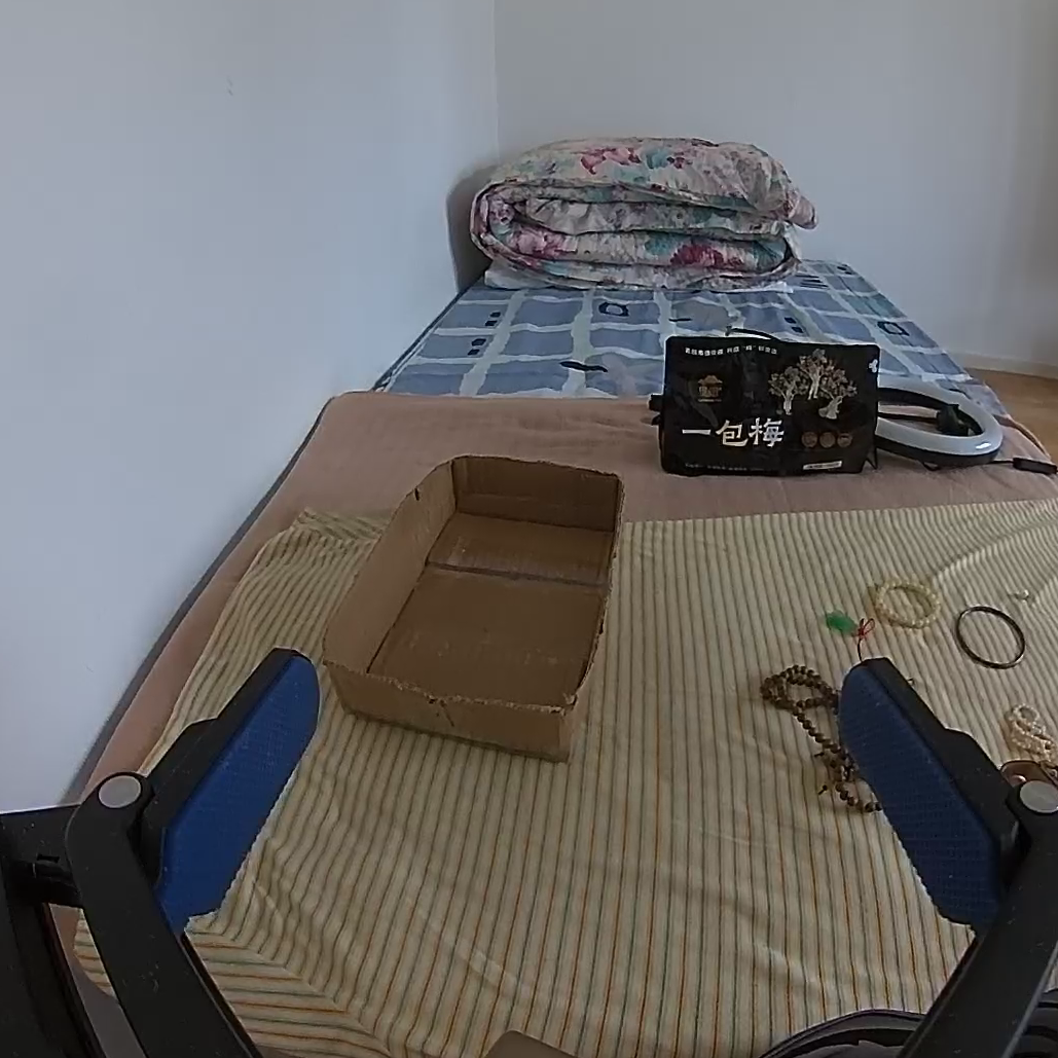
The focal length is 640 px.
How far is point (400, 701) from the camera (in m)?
0.36
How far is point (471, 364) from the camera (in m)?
0.99
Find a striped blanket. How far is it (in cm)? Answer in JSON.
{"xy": [659, 904], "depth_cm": 29.2}
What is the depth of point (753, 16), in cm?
135.3
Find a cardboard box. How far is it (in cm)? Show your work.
Location: (470, 621)
Opposite edges: (362, 566), (602, 622)
Size in the image = sqrt((602 - 362)^2 + (622 - 566)^2) = 246 px
Real size: about 18.7 cm
Distance = focal length * real size / size in the image = 640 * 18.7 / 246 = 48.7 cm
